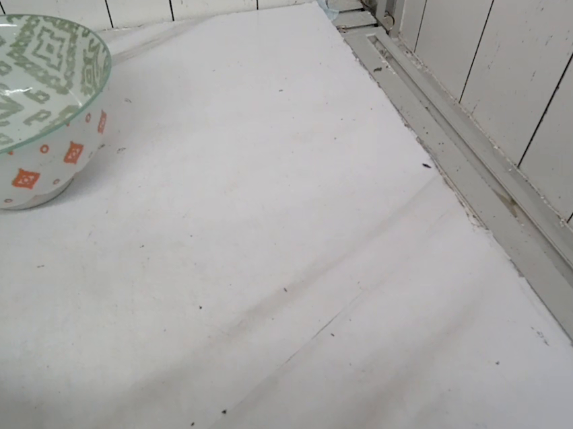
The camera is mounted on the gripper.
[request] Pick the farther one: the spot at (x=368, y=421) or the spot at (x=12, y=160).
[reply] The spot at (x=12, y=160)
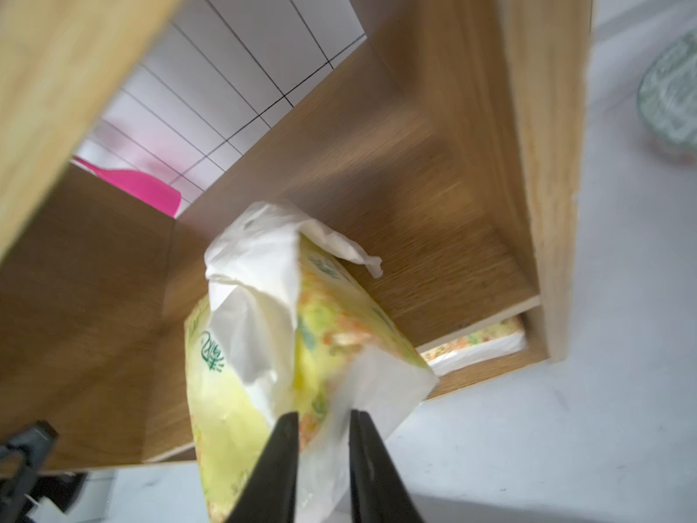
[request] Pick the farther one: the spot at (x=534, y=380) or the spot at (x=411, y=195).
[reply] The spot at (x=534, y=380)
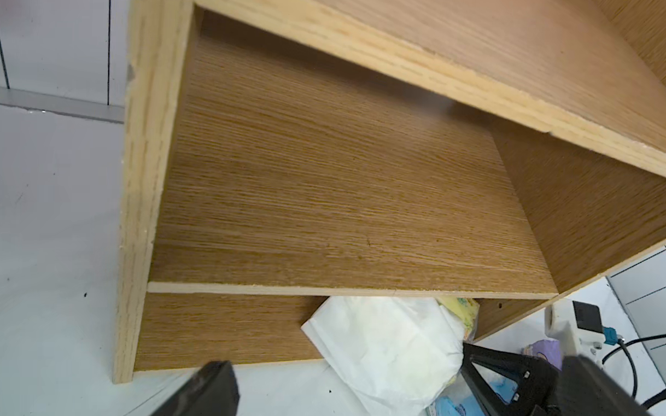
[request] Pick the farther one: the spot at (x=161, y=347) or the spot at (x=287, y=151).
[reply] The spot at (x=161, y=347)
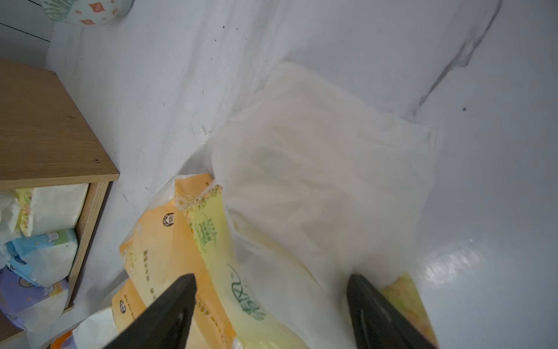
[request] Pick the farther one: the spot at (x=106, y=148) or the spot at (x=426, y=34).
[reply] The spot at (x=106, y=148)
